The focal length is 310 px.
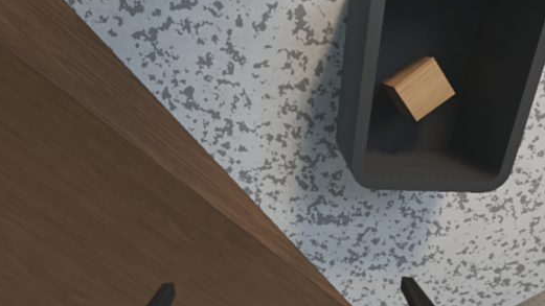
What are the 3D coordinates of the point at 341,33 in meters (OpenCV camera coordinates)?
(0.049, -0.084, 0.216)

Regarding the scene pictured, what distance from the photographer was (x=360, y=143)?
0.575ft

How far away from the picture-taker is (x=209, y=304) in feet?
3.695

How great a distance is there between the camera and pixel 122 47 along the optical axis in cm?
22.7

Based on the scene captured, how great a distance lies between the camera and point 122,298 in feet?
3.708

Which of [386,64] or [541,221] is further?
[541,221]

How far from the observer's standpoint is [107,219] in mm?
1028

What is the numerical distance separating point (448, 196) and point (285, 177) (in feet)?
0.462

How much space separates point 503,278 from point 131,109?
1.191 feet

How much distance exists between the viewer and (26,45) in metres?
0.231

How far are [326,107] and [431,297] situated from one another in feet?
0.710

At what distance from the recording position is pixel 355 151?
0.177 meters

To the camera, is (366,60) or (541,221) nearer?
(366,60)

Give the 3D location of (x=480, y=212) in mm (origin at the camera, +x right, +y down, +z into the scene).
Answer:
(183, 52, 255)

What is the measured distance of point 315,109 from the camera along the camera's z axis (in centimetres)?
23.4

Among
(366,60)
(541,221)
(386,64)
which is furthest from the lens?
(541,221)

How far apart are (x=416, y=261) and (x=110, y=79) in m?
0.298
